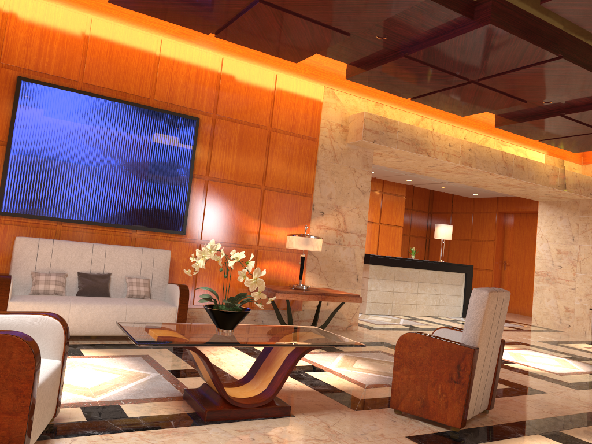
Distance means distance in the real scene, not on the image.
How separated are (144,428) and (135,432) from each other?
8 cm

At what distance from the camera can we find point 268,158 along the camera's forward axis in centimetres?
688

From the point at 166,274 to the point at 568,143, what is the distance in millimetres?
6746

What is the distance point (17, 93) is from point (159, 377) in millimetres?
3351

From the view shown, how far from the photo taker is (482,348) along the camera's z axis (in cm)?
351

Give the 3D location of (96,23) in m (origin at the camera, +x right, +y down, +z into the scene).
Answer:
(-2.25, -2.00, 5.78)

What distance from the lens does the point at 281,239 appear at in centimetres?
694

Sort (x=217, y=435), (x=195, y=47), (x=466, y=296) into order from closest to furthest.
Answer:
(x=217, y=435)
(x=195, y=47)
(x=466, y=296)

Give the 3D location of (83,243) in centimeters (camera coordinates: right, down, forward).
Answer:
(-225, 45, 543)

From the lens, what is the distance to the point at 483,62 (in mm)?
5485

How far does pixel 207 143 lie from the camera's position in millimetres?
6430

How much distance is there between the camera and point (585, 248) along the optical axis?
10.5 metres

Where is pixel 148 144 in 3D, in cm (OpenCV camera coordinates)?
(-173, -67, 599)

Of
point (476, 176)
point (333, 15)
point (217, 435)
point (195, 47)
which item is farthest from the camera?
point (476, 176)

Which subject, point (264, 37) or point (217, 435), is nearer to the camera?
point (217, 435)

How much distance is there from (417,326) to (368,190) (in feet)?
8.86

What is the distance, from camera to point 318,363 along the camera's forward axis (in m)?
5.05

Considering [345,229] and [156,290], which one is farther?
[345,229]

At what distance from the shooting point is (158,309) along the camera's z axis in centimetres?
532

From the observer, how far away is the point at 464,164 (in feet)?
27.6

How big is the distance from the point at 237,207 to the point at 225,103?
1.35m

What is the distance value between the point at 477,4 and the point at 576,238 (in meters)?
7.74
